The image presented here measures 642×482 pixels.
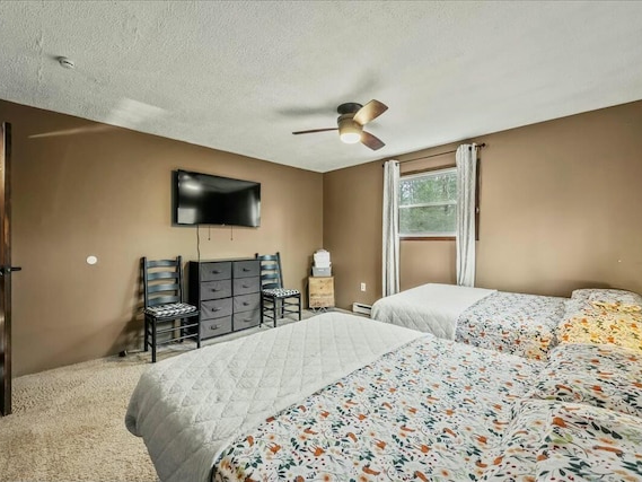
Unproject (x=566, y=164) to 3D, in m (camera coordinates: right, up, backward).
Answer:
(2.46, 0.77, -2.91)

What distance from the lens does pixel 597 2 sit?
150cm

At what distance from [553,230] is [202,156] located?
4155 mm

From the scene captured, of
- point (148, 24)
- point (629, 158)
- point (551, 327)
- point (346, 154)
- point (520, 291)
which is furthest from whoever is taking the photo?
point (346, 154)

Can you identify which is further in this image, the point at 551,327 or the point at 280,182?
the point at 280,182

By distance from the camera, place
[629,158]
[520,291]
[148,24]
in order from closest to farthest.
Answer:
1. [148,24]
2. [629,158]
3. [520,291]

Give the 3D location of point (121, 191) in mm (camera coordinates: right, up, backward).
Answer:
(-2173, 542, -3298)

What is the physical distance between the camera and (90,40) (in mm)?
1851

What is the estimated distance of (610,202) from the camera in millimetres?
2681

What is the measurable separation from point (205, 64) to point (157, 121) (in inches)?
52.3

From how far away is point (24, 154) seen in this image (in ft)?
9.11

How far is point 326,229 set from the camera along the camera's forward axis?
535cm

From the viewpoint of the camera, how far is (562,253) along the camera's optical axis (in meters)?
2.94

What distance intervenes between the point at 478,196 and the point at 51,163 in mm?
4505

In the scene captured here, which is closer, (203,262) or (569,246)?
(569,246)

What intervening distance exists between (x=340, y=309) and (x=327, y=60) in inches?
153

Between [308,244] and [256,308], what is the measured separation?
1550 mm

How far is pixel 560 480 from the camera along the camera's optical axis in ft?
1.78

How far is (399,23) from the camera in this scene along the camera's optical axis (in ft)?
5.44

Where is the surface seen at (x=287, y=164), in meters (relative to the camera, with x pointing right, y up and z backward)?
(-0.54, 1.24, -4.82)

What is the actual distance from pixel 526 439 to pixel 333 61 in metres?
2.19

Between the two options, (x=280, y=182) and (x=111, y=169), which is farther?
(x=280, y=182)

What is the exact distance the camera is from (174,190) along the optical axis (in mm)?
3670
